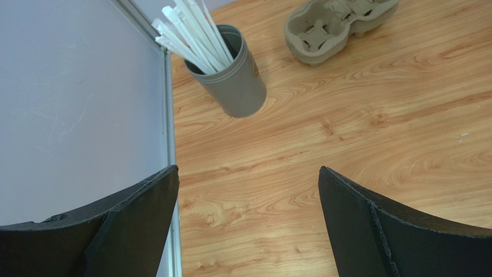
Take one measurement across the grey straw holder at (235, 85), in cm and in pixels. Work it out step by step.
Actual size ≈ 9.9 cm
Edge pixels: (209, 93), (251, 55)
Size in the image = √((251 − 209)² + (93 − 55)²) = 57 px
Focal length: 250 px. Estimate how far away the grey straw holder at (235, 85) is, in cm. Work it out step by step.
Distance = focal length × actual size ÷ size in the image = 250 × 9.9 ÷ 57 = 43.4 cm
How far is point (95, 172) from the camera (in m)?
0.411
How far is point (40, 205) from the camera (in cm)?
31.9
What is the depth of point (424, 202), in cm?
38.1
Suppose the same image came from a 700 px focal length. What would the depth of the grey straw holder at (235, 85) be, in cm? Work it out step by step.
Distance = focal length × actual size ÷ size in the image = 700 × 9.9 ÷ 57 = 121.6 cm
